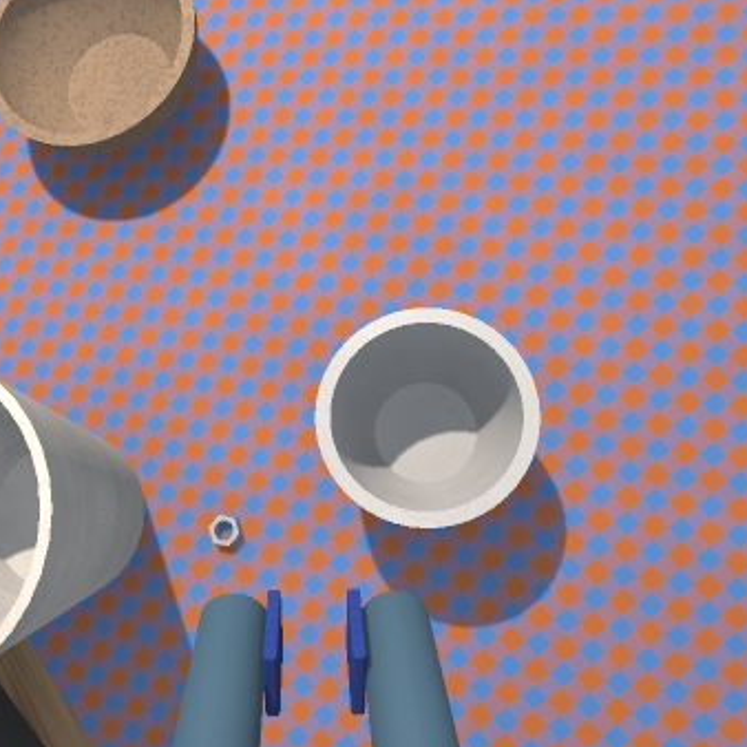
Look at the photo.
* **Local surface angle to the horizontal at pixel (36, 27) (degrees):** 62
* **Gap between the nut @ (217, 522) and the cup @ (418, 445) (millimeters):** 47
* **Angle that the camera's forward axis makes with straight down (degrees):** 12
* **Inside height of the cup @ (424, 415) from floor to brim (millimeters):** 43
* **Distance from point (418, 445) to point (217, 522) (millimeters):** 73
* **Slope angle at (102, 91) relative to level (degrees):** 0
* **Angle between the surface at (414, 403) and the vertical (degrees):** 90
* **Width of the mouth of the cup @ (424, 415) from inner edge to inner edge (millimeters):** 51
